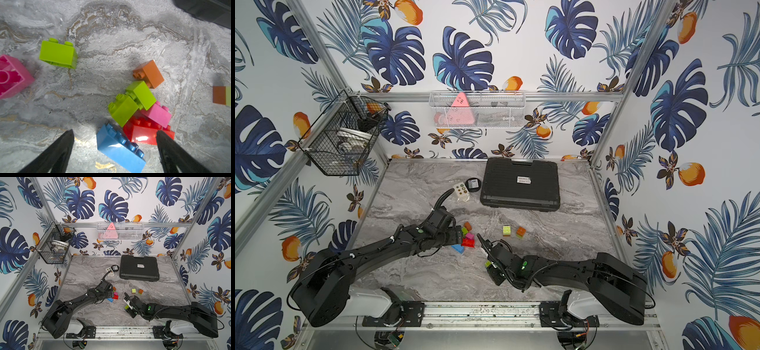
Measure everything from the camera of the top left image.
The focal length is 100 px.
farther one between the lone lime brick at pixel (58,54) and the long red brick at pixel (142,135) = long red brick
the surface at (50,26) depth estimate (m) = 0.127
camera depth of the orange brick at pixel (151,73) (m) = 0.127
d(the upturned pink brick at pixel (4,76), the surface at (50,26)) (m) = 0.076
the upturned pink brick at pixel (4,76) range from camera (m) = 0.102
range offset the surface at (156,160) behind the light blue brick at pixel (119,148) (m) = 0.049
